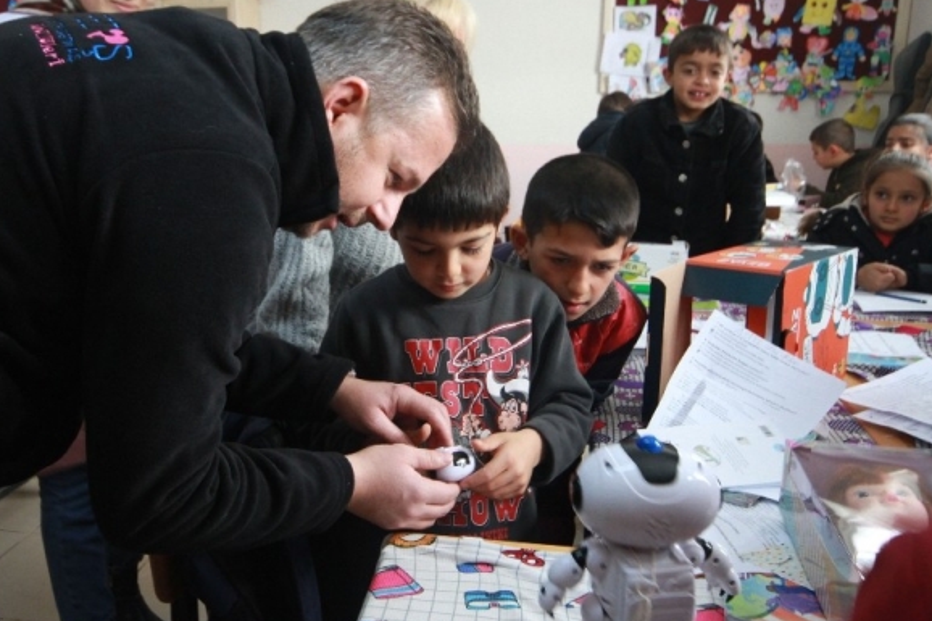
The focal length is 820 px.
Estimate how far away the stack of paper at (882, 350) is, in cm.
148.1
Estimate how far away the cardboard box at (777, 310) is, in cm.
116.7
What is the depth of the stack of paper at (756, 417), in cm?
108.5
